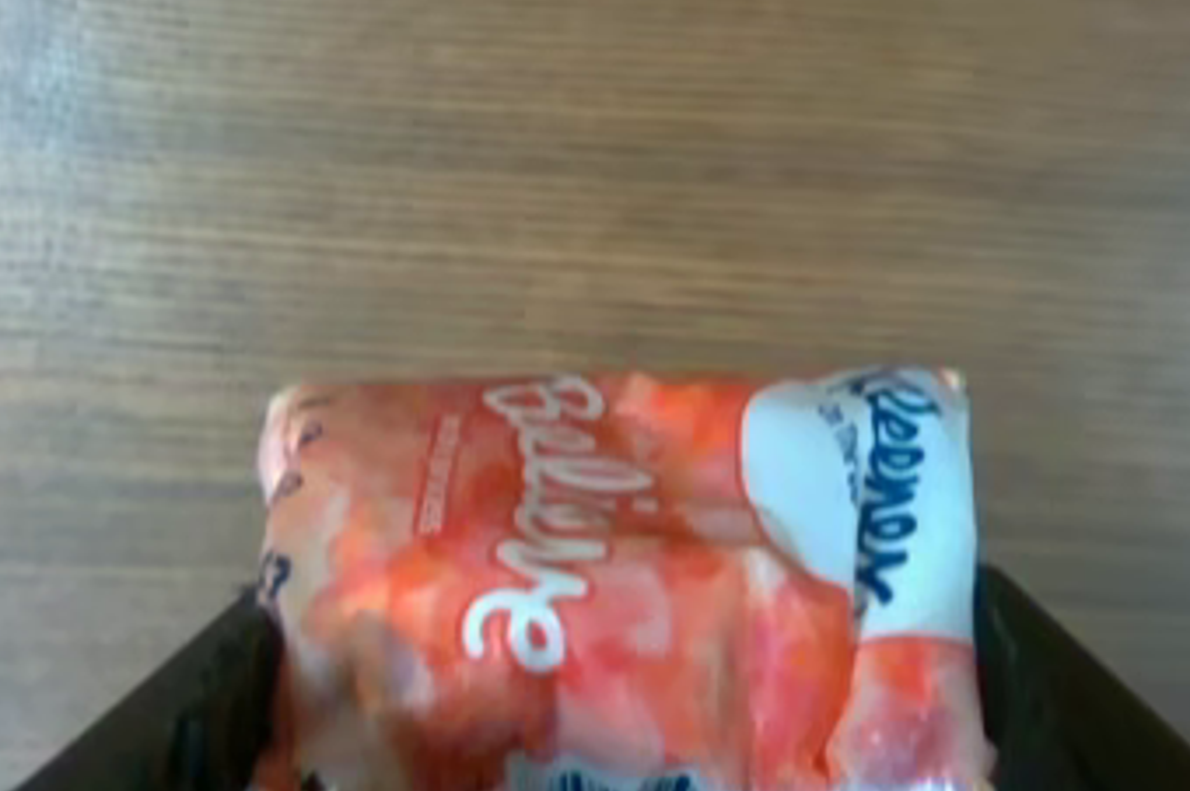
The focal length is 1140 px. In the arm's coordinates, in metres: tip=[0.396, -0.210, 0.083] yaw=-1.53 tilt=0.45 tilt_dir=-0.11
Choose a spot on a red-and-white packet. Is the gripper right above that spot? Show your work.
Red-and-white packet: at (617, 575)
Where the gripper would land: (629, 635)
Error right in the picture ≈ -0.002 m
Error up in the picture ≈ 0.010 m
Picture right, in the arm's axes = (cos(yaw), sin(yaw)) = (cos(-1.53), sin(-1.53)) = (0.041, -0.999)
Picture up, in the arm's axes = (-sin(yaw), cos(yaw)) = (0.999, 0.041)
Move = error right × picture right + error up × picture up = -0.002 × (0.041, -0.999) + 0.010 × (0.999, 0.041) = (0.010, 0.002) m
Goal = tip + move = (0.396, -0.210) + (0.010, 0.002) = (0.406, -0.208) m
Distance to move = √(0.010² + 0.002²) = 0.010 m
Lined up (within 0.02 m)? 0.010 < 0.02, so yes
